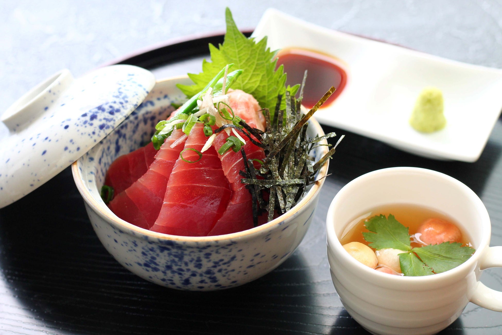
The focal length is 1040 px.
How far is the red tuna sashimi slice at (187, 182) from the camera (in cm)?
61.6
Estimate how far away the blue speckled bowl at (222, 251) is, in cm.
59.7
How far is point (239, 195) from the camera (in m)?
0.621
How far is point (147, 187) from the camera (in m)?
0.632
